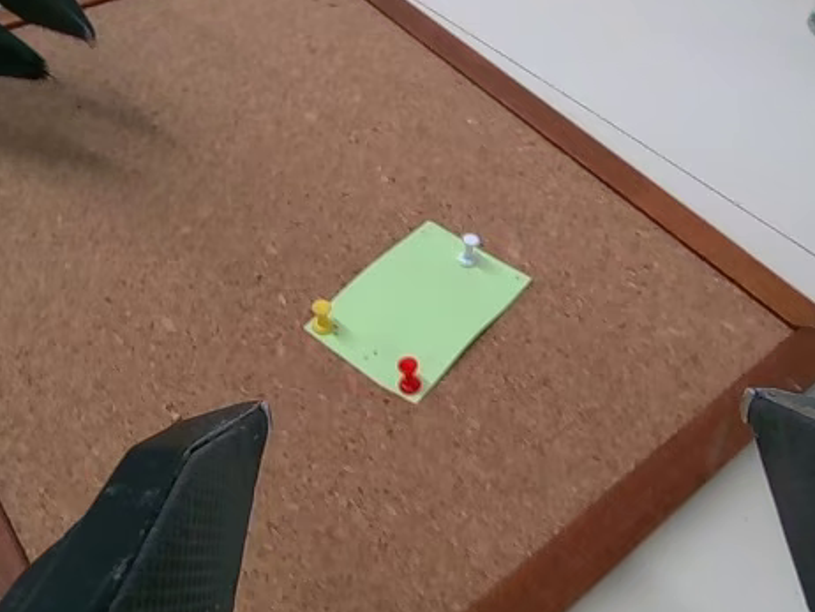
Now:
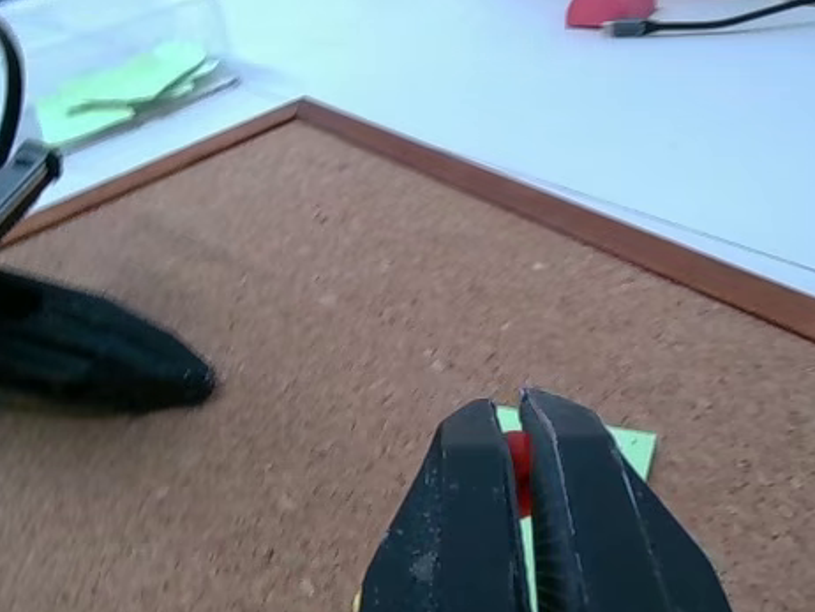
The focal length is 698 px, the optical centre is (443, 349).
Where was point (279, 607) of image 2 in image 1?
[263, 307]
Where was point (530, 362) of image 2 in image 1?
[448, 188]
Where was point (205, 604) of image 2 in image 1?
[216, 299]
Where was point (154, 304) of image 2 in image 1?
[175, 94]
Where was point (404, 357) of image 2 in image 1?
[362, 169]
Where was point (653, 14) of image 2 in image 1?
out of view
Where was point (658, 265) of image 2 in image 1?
[555, 136]
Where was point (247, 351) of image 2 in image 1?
[248, 144]
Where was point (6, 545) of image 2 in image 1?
[78, 247]
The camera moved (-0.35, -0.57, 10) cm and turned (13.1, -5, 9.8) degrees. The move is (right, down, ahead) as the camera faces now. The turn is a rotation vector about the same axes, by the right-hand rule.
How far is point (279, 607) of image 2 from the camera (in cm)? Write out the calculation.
Same point in image 1: (263, 307)
Lens distortion: small
With the camera's turn undone = (263, 307) rotated by (-13.1, 5, -9.8) degrees = (333, 493)
Disparity in y = 493 - 607 = -114 px
Pixels from centre = 493 - 349 = 144 px
Depth = (focal length * move down - pixels from centre * move ahead) / disparity = (698 * (-0.57) - 144 * 10) / (-114) = (-397.86 - 1440) / (-114) = -1837.86 / (-114) = 16.1 cm
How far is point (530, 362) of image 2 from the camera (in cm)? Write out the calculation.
Same point in image 1: (448, 188)
Lens distortion: small
With the camera's turn undone = (448, 188) rotated by (-13.1, 5, -9.8) degrees = (495, 346)
Disparity in x = 495 - 530 = -35 px
Pixels from centre = 495 - 443 = 52 px
Depth = (focal length * move right - pixels from centre * move ahead) / disparity = (698 * (-0.35) - 52 * 10) / (-35) = (-244.3 - 520) / (-35) = -764.3 / (-35) = 21.8 cm
